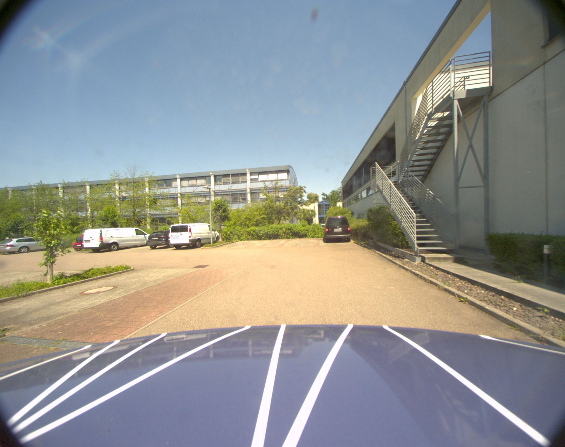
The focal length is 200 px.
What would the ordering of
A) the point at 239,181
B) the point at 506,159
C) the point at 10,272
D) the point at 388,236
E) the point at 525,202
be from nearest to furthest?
the point at 525,202 < the point at 506,159 < the point at 388,236 < the point at 10,272 < the point at 239,181

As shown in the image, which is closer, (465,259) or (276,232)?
(465,259)

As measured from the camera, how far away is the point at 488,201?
19.8 feet

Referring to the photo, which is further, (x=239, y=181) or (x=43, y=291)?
(x=239, y=181)

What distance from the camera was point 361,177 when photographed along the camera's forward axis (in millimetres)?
25144

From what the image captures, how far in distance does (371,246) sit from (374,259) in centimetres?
241

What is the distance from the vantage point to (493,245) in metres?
4.68

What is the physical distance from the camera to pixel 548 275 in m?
3.63

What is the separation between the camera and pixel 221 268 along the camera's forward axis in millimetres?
8339

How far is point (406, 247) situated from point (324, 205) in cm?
5906

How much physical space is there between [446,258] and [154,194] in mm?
31082

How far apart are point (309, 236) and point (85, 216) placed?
36.3 m

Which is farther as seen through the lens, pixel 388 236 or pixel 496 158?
pixel 388 236

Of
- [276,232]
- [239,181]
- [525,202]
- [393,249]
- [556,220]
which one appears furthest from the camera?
[239,181]

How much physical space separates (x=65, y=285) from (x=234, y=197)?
32.5m

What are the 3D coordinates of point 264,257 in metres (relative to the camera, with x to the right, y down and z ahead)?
(-0.95, 1.63, 10.12)

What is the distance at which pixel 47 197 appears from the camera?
2794cm

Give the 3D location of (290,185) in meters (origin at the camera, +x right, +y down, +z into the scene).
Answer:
(1.08, -6.34, 31.14)

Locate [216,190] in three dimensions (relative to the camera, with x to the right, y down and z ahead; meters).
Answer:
(-10.50, -5.45, 30.95)

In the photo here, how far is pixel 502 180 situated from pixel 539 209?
4.18 feet

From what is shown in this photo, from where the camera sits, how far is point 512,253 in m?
4.24

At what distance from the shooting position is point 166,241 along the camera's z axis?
15.8 metres

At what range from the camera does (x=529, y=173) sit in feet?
16.5
